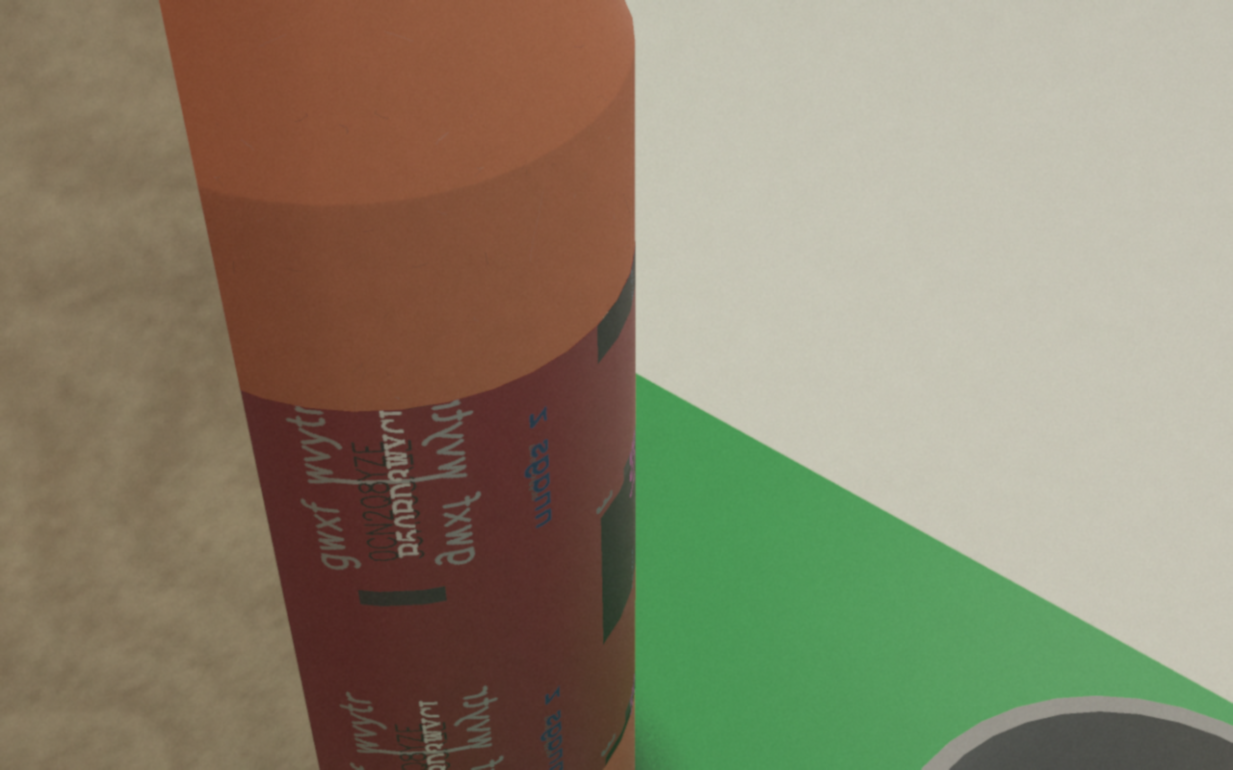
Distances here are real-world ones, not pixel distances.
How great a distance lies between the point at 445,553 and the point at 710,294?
1.414 metres

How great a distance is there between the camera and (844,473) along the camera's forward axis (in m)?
1.496

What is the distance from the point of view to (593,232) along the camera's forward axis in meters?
0.245

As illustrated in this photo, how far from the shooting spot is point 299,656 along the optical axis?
287 mm

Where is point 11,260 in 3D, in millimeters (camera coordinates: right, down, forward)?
(-52, -11, 152)

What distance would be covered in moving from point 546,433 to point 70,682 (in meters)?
0.091

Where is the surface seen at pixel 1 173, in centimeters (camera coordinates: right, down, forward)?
(-5.1, -1.8, 14.6)

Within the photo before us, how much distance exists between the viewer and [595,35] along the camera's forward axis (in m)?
0.233

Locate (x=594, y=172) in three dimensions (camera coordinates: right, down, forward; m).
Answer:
(-0.003, -0.029, 0.238)

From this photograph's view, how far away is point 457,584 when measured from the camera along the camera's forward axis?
271 mm

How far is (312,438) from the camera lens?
9.78 inches

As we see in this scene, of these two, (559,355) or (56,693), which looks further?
(559,355)

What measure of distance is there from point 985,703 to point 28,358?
0.278 meters

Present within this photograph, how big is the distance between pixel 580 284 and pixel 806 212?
5.037ft

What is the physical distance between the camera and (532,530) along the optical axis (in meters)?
0.271

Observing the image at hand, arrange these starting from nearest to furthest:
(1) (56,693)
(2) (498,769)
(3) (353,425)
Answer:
1. (1) (56,693)
2. (3) (353,425)
3. (2) (498,769)

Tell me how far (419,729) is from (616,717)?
0.048m

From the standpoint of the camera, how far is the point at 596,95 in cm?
23.3

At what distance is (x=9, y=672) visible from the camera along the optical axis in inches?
7.09

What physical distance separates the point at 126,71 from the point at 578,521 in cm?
14.4

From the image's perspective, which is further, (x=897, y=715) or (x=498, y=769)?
(x=897, y=715)

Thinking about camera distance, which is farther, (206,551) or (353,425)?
(353,425)

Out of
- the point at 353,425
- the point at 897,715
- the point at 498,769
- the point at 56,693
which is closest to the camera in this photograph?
the point at 56,693
